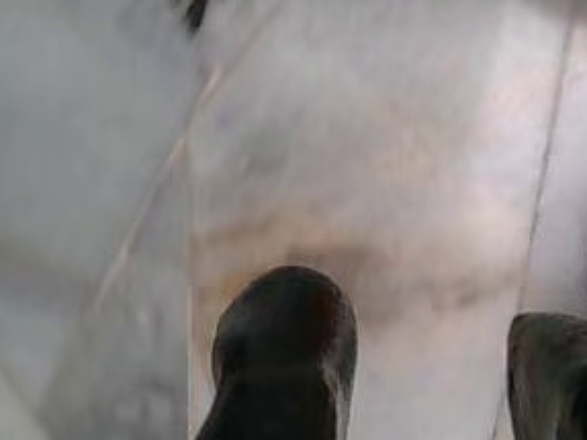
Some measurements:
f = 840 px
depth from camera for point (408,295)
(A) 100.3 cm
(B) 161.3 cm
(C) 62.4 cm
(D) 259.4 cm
C
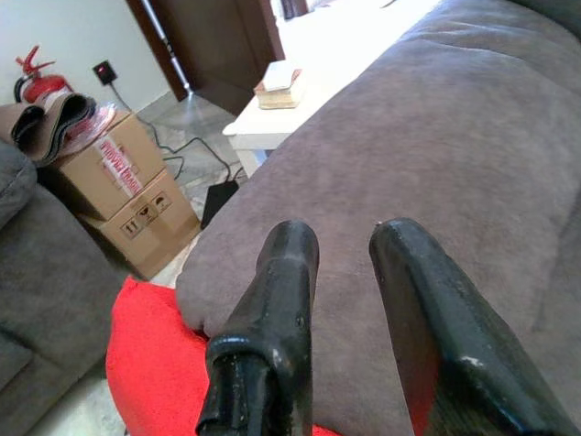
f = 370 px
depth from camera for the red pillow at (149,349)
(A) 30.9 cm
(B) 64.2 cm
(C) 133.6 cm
A
